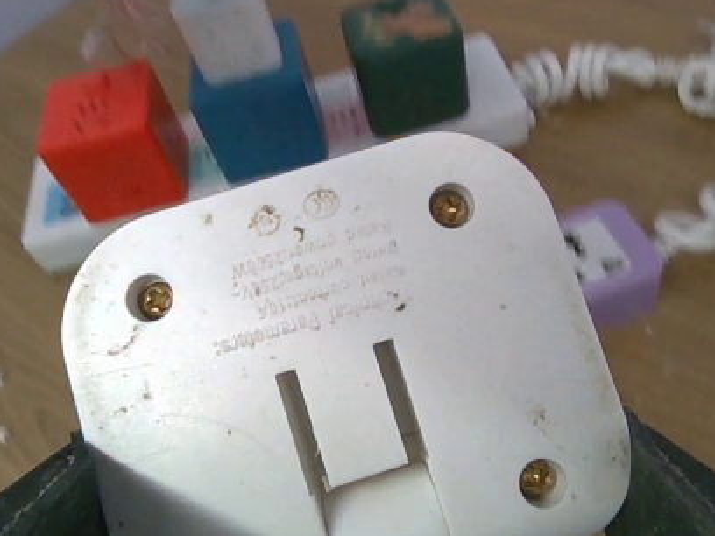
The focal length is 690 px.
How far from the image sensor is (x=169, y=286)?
8.7 centimetres

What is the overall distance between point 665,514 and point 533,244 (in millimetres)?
34

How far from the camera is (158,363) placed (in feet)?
0.28

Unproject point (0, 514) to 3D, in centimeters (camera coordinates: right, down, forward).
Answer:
(-3.7, 2.6, 7.2)

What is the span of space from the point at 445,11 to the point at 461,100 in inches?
1.88

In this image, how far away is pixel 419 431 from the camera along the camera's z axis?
0.09 meters

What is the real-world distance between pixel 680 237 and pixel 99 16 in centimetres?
51.1

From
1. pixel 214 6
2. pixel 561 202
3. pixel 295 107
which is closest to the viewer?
pixel 214 6

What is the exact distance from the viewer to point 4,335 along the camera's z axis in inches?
15.40

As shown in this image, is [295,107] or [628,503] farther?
[295,107]

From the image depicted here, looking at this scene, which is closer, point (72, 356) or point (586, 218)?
point (72, 356)

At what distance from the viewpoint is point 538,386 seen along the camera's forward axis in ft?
0.28

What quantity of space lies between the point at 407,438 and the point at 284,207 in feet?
0.11

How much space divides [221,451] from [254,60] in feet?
0.93

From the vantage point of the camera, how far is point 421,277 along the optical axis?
86mm

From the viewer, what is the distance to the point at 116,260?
0.285 ft

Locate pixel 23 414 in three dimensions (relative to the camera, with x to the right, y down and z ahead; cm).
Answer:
(-17.2, 7.5, 35.6)

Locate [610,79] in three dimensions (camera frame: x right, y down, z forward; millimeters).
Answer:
(159, -118, 423)

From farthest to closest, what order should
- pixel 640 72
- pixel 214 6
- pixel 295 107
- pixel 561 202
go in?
pixel 640 72 → pixel 561 202 → pixel 295 107 → pixel 214 6

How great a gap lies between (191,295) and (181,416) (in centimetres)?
1.5

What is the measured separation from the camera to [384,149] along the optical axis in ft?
0.29

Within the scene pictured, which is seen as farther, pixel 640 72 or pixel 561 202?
pixel 640 72

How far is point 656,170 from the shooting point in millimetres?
373
